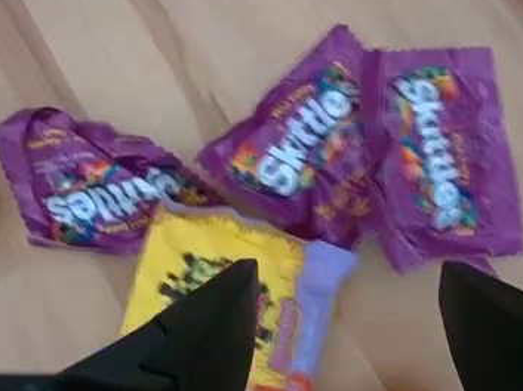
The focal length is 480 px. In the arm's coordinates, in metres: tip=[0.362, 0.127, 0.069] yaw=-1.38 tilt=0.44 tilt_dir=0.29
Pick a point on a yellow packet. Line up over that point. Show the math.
Yellow packet: pixel (196, 243)
Going straight down, the gripper lands at: (340, 256)
Offset right in the picture ≈ -0.050 m
Offset up in the picture ≈ 0.005 m
Picture right, in the arm's axes = (cos(yaw), sin(yaw)) = (cos(-1.38), sin(-1.38)) = (0.190, -0.982)
Picture up, in the arm's axes = (-sin(yaw), cos(yaw)) = (0.982, 0.190)
Move = offset right × picture right + offset up × picture up = -0.050 × (0.190, -0.982) + 0.005 × (0.982, 0.190) = (-0.005, 0.050) m
New position = tip + move = (0.362, 0.127) + (-0.005, 0.050) = (0.357, 0.177) m
Distance to move = √((-0.005)² + 0.050²) = 0.050 m
Lined up before the move (within 0.02 m)? 0.050 ≥ 0.02, so no
